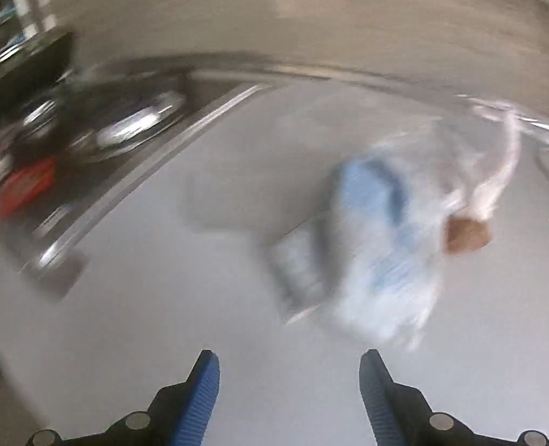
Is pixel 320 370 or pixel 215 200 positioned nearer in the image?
pixel 320 370

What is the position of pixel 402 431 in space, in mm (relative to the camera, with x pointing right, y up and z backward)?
(31, -50, -64)

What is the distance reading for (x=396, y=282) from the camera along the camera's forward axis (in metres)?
0.184

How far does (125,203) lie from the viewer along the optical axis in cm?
32.0

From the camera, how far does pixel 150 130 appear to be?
414 mm

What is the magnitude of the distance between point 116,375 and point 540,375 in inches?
11.41

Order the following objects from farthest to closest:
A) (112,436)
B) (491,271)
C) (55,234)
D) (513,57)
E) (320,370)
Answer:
(513,57)
(55,234)
(491,271)
(320,370)
(112,436)

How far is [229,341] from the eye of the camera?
200 millimetres

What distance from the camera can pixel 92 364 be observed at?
193mm

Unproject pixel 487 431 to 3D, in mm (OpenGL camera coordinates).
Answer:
(126, -117, -135)

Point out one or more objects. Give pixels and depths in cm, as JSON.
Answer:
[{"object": "stove", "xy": [117, 125], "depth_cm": 40.5}, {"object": "bag", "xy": [376, 244], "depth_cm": 19.0}]

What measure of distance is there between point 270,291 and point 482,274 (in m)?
0.164

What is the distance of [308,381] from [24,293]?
27.0 cm

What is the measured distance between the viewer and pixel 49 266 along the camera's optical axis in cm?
26.7

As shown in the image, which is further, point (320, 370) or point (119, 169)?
point (119, 169)

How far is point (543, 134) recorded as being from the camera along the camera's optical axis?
0.366 m

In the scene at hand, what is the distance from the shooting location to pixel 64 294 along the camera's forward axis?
24.0 cm

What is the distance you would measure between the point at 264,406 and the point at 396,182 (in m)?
0.167
